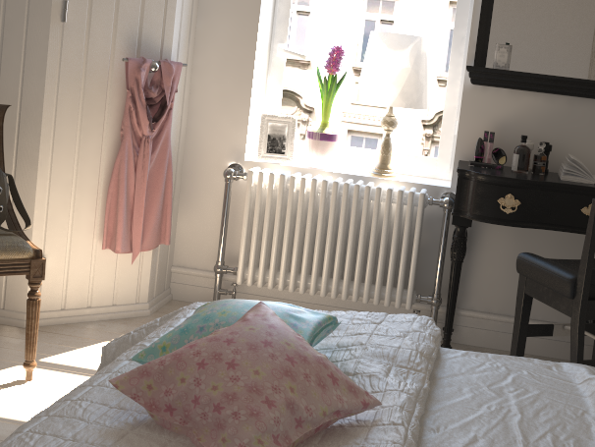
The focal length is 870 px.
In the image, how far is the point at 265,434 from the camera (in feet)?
5.02

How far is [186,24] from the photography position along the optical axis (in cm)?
381

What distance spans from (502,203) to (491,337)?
2.57ft

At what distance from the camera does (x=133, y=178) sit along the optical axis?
367cm

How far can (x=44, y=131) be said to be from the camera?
3.49 m

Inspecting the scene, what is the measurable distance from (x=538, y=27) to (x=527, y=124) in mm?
421

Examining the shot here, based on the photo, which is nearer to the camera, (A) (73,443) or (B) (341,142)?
(A) (73,443)

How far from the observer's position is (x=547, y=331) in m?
3.19

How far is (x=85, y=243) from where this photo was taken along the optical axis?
3.69 meters

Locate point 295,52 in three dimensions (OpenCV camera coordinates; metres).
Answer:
(-0.01, -0.81, 4.07)

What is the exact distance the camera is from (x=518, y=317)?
314 centimetres

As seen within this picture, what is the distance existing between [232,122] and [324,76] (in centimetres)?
51

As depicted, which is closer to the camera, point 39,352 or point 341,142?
point 39,352

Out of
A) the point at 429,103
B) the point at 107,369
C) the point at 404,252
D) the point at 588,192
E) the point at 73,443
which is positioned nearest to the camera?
the point at 73,443

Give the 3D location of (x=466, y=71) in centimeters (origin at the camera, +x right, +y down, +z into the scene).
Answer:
(74, -67, 372)

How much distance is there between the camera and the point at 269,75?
4.18 meters

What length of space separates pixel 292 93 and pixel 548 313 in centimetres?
157

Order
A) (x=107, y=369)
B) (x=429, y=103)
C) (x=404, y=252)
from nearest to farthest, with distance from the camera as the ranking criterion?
(x=107, y=369) → (x=404, y=252) → (x=429, y=103)

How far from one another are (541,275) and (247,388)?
5.51 ft

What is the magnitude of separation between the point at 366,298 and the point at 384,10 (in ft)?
4.41

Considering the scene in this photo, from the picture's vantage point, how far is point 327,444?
1623mm

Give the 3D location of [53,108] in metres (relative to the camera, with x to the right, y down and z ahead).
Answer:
(-0.96, -0.46, 3.49)

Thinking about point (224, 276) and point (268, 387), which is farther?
point (224, 276)
